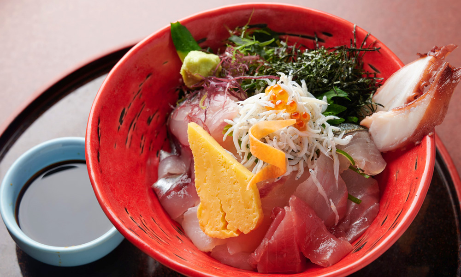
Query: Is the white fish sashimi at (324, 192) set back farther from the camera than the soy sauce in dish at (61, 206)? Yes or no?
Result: No
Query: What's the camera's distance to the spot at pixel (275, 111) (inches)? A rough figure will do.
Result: 9
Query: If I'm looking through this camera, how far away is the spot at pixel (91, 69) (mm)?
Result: 307
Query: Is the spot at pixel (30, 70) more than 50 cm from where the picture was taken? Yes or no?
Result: No
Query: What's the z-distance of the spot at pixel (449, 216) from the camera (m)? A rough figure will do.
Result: 0.26
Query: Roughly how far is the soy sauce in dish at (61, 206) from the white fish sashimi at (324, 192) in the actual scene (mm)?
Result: 148
